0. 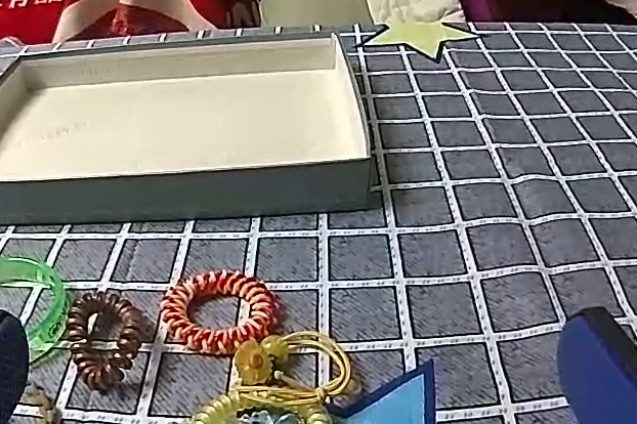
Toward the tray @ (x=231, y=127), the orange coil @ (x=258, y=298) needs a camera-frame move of 0.029 meters to the left, 0.085 meters up and 0.168 meters forward.
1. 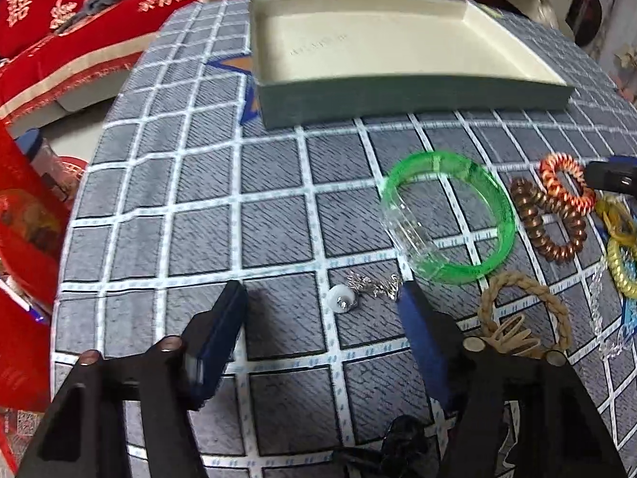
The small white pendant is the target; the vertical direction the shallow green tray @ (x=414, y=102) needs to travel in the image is down.
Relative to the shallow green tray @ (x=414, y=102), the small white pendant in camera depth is closer.
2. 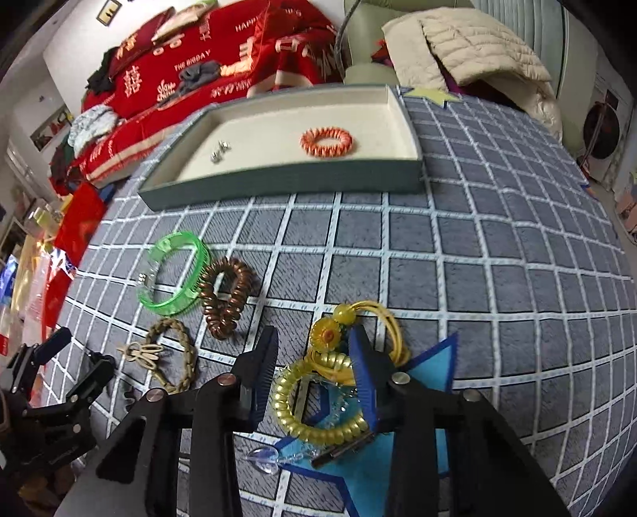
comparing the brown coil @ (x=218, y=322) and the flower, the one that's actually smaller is the flower.
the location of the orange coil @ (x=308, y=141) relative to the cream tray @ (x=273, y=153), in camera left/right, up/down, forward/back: 0.039 meters to the right, 0.006 meters up and 0.016 meters back
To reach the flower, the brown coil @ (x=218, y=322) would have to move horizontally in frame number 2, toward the right.
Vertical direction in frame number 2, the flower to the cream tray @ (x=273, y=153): up.
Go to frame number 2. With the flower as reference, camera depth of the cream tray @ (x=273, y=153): farther.
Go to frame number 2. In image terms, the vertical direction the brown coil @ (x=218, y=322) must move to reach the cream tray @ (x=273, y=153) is up.
